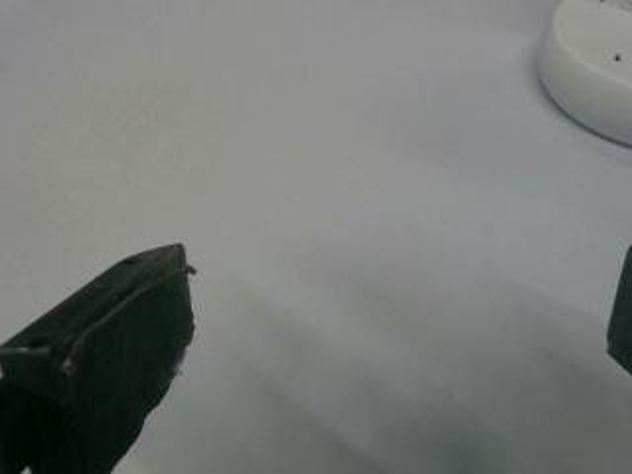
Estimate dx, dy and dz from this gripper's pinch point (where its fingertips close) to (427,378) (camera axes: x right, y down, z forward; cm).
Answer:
(1.7, 3.9, 2.4)

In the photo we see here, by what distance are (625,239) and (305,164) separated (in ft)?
0.451

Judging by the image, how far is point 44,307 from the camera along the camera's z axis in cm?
17.5

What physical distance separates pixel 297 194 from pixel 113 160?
0.330 feet

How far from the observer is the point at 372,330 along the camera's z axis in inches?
5.83

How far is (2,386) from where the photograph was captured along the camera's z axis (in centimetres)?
5.8

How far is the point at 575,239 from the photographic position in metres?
0.157

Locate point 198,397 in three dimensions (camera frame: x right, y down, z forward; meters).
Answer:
(-0.038, 0.053, 0.144)

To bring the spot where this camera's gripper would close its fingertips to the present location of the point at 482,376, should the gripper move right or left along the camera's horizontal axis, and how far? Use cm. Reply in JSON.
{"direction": "right", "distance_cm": 3.4}

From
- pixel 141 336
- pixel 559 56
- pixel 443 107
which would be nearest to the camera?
pixel 141 336

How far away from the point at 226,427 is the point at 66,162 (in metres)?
0.167

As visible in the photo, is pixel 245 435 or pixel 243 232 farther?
pixel 243 232

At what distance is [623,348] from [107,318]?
90mm

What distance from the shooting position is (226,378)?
0.479 feet

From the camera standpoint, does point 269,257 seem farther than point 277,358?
Yes

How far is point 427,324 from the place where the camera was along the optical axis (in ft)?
0.479

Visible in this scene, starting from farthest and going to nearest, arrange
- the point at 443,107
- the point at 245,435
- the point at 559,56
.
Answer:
the point at 443,107, the point at 559,56, the point at 245,435

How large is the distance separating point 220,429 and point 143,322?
77 millimetres

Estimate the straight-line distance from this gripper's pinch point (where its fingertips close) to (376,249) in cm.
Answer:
5.8

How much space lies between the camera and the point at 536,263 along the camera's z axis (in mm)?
154

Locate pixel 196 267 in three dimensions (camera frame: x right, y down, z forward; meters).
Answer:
(-0.047, 0.012, 0.176)

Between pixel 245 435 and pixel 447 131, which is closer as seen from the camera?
pixel 245 435

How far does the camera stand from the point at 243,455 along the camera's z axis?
13.0 centimetres

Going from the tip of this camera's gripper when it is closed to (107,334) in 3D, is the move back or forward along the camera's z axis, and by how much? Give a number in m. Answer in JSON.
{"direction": "back", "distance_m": 0.046}

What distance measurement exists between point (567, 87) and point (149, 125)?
0.695 ft

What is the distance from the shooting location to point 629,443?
114 mm

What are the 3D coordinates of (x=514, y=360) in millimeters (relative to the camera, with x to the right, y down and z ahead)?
(64, 40, 134)
